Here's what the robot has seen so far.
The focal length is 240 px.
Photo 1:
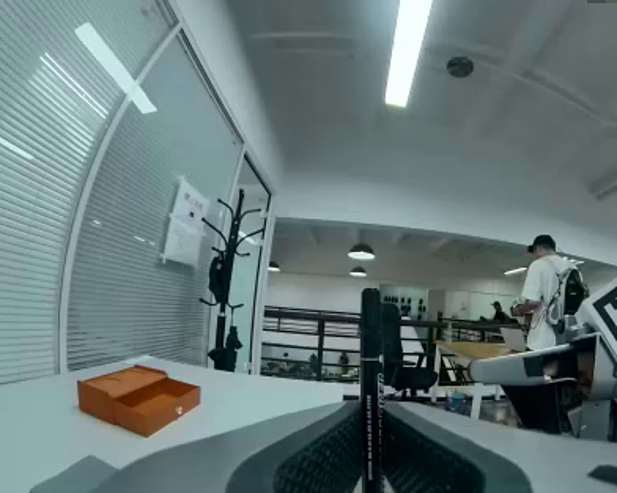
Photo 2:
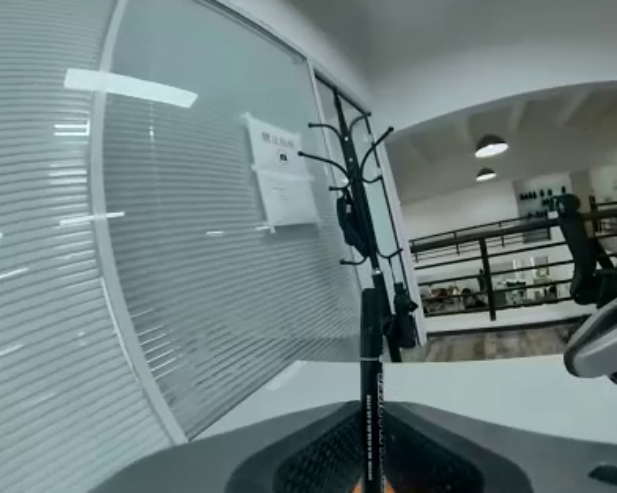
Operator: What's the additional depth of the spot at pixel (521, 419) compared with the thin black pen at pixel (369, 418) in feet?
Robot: roughly 0.5 feet
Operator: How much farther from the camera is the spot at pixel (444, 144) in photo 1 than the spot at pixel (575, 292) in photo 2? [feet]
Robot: 6.2 feet
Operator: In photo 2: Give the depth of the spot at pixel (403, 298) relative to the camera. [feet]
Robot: roughly 2.8 feet
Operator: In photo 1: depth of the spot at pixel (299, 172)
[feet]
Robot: roughly 10.4 feet
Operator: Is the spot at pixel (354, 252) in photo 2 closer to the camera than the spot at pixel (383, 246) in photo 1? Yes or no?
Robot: yes
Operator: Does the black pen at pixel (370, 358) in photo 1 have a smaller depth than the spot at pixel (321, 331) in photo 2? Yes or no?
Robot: yes
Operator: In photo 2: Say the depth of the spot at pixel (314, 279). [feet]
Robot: roughly 3.4 feet
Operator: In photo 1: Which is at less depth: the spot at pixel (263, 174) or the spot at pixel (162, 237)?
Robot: the spot at pixel (162, 237)
